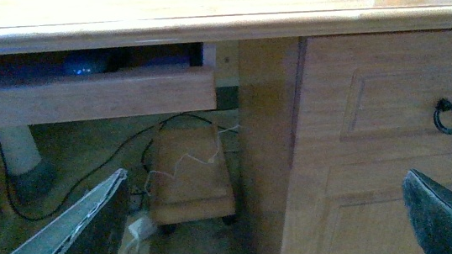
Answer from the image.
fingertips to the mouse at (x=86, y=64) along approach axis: 24.0 cm
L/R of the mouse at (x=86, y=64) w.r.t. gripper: left
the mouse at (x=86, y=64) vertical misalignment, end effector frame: down 6.2 cm
